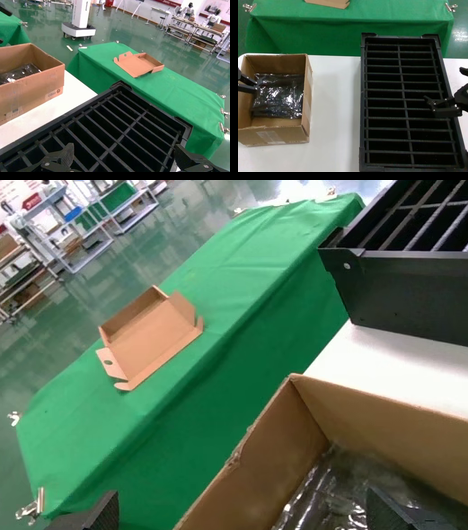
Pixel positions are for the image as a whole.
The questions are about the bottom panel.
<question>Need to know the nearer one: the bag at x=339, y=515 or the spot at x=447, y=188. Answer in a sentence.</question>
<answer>Between the bag at x=339, y=515 and the spot at x=447, y=188, the lens is nearest to the bag at x=339, y=515.</answer>
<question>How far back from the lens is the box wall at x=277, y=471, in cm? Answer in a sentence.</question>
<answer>The box wall at x=277, y=471 lies at roughly 40.1cm from the camera.</answer>
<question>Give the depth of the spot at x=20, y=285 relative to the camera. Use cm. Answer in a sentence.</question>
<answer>Looking through the camera, the spot at x=20, y=285 is about 589.2cm away.</answer>
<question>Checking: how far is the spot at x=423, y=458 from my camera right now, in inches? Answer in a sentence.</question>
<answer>The estimated depth of the spot at x=423, y=458 from the camera is 13.3in.</answer>
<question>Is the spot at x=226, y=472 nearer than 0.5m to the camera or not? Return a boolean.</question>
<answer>true</answer>
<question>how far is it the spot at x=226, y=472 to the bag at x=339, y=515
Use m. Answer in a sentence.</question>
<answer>The distance separating the spot at x=226, y=472 and the bag at x=339, y=515 is roughly 0.136m.</answer>
